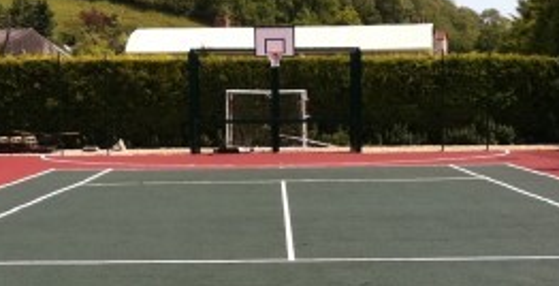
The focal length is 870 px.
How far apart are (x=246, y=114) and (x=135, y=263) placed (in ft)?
67.4

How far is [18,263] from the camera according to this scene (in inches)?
399

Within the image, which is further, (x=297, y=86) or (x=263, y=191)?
(x=297, y=86)

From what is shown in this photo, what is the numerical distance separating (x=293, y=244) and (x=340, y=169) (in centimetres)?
1096

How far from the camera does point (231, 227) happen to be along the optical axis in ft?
41.3

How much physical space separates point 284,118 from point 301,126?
3.33 ft

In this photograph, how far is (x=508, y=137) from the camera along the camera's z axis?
29.9 metres

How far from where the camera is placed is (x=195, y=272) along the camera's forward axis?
9479 millimetres

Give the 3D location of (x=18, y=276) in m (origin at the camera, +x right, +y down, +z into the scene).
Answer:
(-2.78, 1.42, 9.41)

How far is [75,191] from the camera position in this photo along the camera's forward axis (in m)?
17.8

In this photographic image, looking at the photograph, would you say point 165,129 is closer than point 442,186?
No

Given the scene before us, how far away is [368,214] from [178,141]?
16.6 metres

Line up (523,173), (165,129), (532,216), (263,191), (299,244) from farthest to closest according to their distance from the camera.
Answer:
(165,129)
(523,173)
(263,191)
(532,216)
(299,244)

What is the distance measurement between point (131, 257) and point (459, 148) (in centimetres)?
1993

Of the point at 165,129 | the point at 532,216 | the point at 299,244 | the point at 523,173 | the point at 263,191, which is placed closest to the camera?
the point at 299,244

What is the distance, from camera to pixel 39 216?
46.0 feet

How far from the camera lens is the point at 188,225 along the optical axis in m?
12.9

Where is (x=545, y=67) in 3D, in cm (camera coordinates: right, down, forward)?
(934, -266, 3014)

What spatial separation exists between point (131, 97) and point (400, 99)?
9.18m

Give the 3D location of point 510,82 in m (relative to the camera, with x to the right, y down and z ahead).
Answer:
(8.09, -2.12, 29.99)

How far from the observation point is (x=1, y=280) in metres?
9.20

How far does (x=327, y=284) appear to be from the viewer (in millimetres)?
8727

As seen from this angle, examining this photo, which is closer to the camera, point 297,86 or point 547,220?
point 547,220
